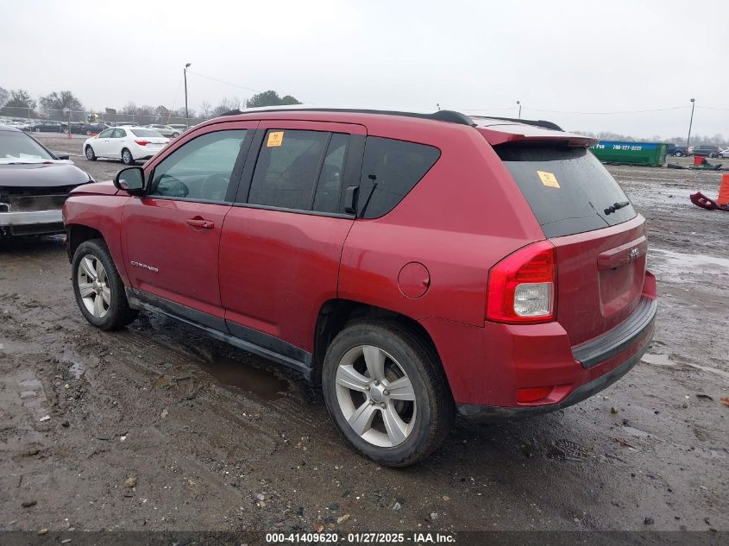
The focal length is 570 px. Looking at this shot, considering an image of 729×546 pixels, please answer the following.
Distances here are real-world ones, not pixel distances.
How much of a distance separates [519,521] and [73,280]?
14.1ft

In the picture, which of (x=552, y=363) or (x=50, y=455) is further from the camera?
(x=50, y=455)

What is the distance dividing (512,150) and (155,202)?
2.66 metres

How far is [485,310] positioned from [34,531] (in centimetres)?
226

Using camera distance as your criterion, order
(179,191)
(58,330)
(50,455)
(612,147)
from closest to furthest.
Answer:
(50,455) → (179,191) → (58,330) → (612,147)

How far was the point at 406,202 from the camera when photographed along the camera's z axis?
2.91 metres

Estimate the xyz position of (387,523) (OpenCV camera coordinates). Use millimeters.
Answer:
(111, 1188, 2691)

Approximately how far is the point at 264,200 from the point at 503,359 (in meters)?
1.79

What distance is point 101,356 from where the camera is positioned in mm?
4387

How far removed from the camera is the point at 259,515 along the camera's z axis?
8.85 feet

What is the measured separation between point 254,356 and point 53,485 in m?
1.82

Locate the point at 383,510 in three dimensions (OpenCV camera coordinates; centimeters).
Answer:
(9, 116, 278)

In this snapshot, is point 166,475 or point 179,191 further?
point 179,191

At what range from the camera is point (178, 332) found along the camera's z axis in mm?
4969

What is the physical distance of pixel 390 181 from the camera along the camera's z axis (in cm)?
302

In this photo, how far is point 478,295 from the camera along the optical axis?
2.57 metres

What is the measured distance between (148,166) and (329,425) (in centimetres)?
246

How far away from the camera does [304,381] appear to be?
163 inches

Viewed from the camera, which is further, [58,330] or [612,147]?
[612,147]

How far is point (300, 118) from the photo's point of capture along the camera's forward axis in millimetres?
3525

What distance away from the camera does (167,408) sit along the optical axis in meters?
3.65

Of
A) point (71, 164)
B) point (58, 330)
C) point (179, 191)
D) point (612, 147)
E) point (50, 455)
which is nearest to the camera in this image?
point (50, 455)

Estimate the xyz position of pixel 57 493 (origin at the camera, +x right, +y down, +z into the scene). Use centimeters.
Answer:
(-151, 109, 279)
